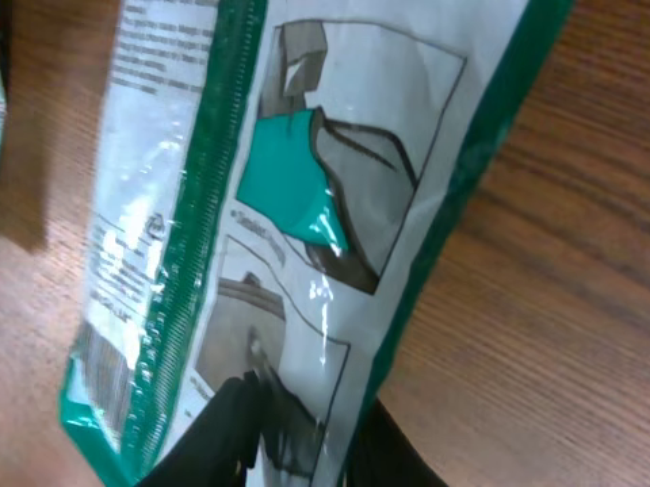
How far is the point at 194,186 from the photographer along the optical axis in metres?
0.140

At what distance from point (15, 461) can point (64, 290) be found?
0.320 ft

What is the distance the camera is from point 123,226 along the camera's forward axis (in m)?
0.155

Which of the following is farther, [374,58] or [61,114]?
[61,114]

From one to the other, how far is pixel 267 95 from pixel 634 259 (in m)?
0.104

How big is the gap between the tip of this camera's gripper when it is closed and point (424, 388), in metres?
0.056

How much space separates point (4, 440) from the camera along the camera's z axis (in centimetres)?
19.7

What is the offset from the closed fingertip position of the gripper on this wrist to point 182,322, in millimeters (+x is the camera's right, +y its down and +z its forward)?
(-39, -8, 47)

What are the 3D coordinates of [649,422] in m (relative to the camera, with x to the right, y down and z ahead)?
(0.083, 0.046, 0.119)

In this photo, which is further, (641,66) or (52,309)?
(52,309)

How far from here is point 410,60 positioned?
0.108 meters

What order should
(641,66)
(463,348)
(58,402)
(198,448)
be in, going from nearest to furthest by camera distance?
(198,448) < (641,66) < (463,348) < (58,402)

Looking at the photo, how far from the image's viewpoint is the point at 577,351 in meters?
0.121

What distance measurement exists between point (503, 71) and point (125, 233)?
0.429ft

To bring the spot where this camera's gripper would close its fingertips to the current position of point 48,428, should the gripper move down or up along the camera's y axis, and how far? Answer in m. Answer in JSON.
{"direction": "down", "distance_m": 0.048}

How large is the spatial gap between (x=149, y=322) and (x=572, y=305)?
13.2 centimetres

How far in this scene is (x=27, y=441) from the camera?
192 millimetres

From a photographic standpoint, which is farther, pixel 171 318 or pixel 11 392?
pixel 11 392

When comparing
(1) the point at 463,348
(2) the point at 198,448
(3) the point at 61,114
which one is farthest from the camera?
(3) the point at 61,114

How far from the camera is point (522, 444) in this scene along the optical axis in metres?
0.129

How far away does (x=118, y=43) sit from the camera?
147mm

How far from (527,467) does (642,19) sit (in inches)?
4.69

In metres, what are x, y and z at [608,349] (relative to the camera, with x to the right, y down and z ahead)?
(0.073, 0.028, 0.119)

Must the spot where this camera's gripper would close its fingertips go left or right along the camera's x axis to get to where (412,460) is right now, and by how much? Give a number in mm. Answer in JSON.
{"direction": "right", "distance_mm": 20}

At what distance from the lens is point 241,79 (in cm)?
12.8

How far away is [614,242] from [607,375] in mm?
35

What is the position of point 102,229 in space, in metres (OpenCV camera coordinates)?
(-0.084, -0.005, 0.160)
